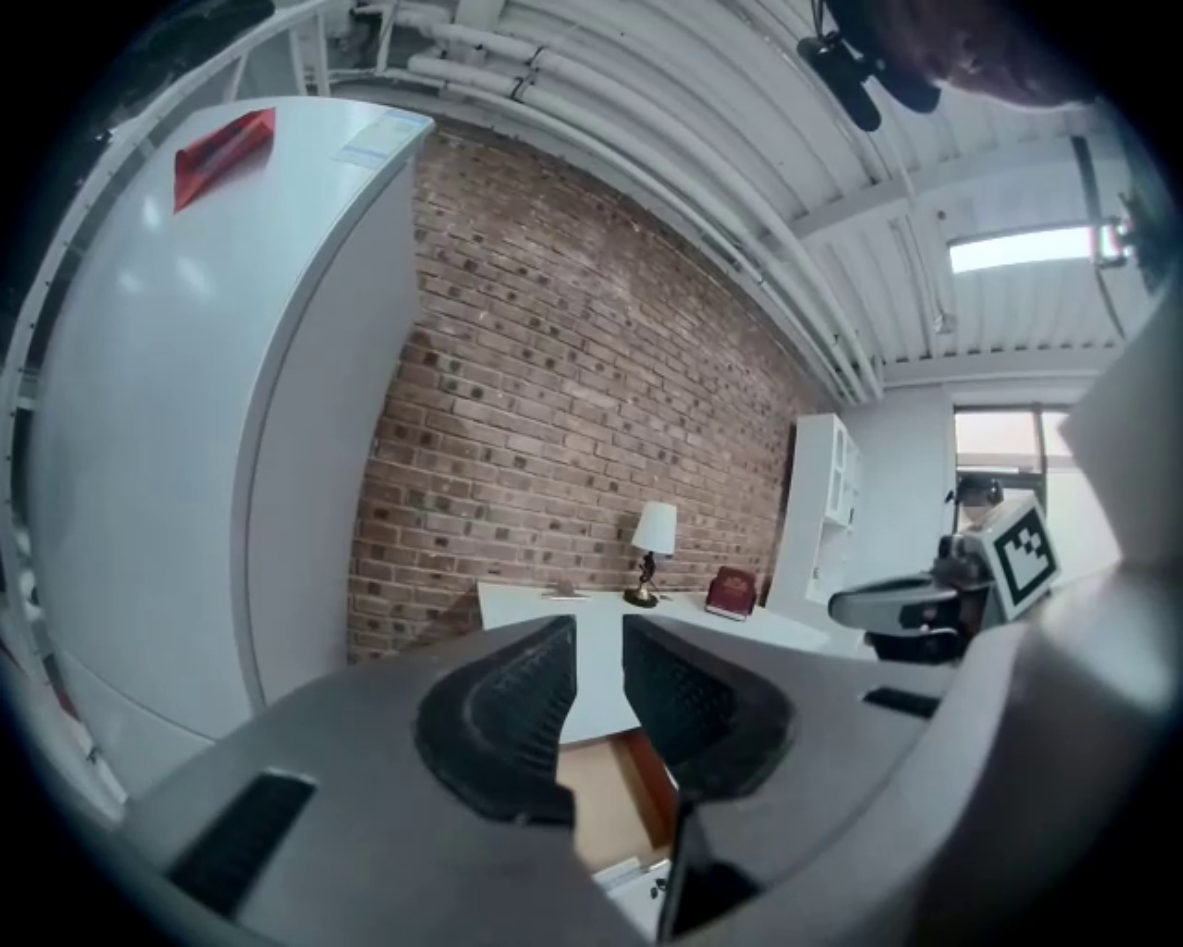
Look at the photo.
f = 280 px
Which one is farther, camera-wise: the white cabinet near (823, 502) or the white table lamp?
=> The white cabinet
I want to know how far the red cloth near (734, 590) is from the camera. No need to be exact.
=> Around 98 cm
